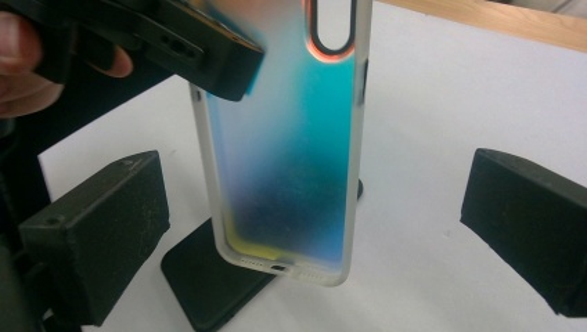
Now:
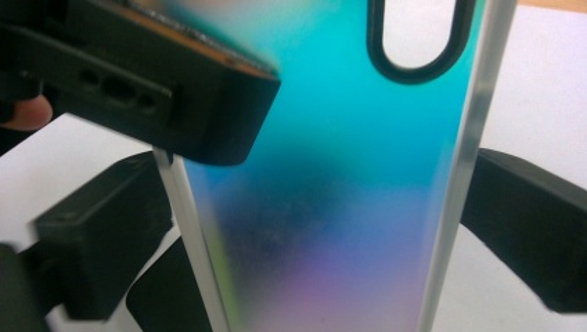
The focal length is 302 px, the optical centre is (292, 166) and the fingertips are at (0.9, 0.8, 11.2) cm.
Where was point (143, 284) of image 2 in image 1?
[174, 252]
